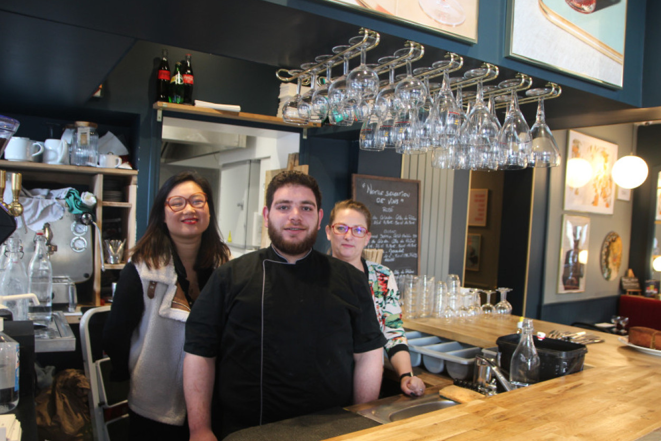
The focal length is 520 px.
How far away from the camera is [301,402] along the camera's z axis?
5.60ft

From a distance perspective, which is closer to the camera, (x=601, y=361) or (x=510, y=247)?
(x=601, y=361)

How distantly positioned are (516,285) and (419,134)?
4080 mm

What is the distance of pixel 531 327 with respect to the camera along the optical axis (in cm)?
195

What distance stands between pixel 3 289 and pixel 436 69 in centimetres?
216

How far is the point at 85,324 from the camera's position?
225 centimetres

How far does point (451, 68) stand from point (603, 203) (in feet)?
17.8

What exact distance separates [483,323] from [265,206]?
1.92 metres

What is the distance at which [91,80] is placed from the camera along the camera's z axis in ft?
9.60

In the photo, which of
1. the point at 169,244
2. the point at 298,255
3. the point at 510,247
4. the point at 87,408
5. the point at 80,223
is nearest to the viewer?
the point at 298,255

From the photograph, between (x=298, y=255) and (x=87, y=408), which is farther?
(x=87, y=408)

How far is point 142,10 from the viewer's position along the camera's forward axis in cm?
175

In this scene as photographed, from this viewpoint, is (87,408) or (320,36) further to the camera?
(87,408)

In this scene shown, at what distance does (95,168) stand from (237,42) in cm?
208

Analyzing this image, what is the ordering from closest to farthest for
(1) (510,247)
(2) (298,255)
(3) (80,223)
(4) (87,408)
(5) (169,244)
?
(2) (298,255) → (5) (169,244) → (4) (87,408) → (3) (80,223) → (1) (510,247)

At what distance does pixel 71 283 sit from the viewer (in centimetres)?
344

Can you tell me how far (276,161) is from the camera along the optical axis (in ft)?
15.8

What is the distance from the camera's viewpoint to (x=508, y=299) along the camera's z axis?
19.2ft

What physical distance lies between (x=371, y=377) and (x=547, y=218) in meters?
4.62

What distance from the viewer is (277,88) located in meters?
4.38

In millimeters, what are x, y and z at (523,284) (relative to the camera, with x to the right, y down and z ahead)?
(2128, 703, 5658)

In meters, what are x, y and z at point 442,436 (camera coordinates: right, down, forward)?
(0.29, 0.56, 1.34)

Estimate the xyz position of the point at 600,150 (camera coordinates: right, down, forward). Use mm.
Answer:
(3374, -870, 6420)
